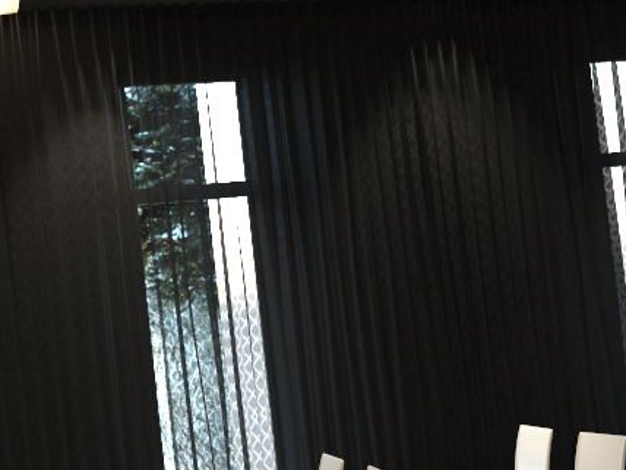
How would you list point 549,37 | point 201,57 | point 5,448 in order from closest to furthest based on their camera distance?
point 5,448, point 201,57, point 549,37

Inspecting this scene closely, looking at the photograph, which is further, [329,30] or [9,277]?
[329,30]

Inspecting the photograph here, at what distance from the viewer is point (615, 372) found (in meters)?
8.65

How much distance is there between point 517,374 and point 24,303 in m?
3.16

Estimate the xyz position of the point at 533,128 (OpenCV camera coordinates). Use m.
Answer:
(1.47, -0.71, 8.60)

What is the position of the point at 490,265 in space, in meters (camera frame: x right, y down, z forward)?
(1.16, 0.20, 8.42)

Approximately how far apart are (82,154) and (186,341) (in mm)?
1288

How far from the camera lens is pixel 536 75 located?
8.70 metres

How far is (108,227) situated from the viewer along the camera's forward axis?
25.8 feet

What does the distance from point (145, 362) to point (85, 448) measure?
0.62 meters

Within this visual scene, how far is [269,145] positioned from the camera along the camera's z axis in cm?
818

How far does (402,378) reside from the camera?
26.7ft

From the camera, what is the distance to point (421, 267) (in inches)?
325

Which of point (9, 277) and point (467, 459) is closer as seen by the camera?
point (9, 277)

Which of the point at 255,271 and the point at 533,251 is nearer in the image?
the point at 255,271

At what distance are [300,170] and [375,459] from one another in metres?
1.86

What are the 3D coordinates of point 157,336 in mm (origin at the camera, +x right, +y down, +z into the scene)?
(-932, 608, 7860)

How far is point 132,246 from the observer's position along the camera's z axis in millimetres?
7832

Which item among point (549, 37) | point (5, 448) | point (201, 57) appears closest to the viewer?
point (5, 448)

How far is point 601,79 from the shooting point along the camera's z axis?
28.8 ft

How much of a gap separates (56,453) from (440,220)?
9.12 ft

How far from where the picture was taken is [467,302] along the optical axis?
834 centimetres

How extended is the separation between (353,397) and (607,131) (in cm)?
255
